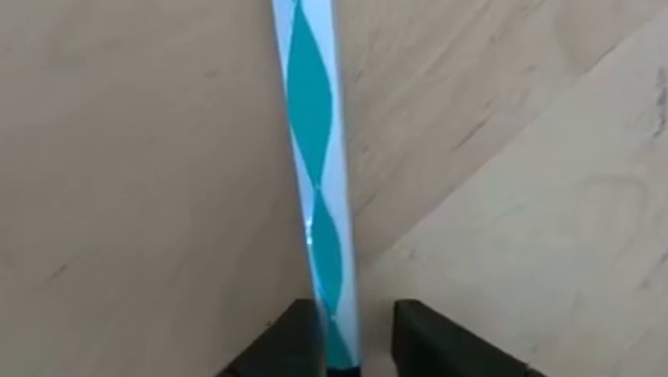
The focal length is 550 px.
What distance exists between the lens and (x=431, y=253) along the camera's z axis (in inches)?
4.08

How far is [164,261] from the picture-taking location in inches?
3.97

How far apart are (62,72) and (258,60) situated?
0.038m

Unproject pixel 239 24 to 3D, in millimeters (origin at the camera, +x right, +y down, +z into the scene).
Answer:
(-18, -31, 106)

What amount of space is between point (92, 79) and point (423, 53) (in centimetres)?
6.3

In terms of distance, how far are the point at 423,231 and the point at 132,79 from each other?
2.45 inches

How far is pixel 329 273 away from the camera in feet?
0.329

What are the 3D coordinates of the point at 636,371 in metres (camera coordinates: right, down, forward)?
(0.056, 0.034, 0.104)

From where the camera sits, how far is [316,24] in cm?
10.2

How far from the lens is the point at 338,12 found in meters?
0.108

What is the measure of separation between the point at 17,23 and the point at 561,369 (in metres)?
0.122

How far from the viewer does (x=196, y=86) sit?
0.105 meters

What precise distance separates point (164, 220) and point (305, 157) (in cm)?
2.9

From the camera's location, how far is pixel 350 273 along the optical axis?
0.101 meters

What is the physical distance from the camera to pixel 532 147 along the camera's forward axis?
107 millimetres

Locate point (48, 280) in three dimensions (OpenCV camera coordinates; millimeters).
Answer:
(-54, 17, 99)

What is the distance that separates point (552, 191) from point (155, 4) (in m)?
0.083

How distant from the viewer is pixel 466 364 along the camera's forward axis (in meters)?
0.075
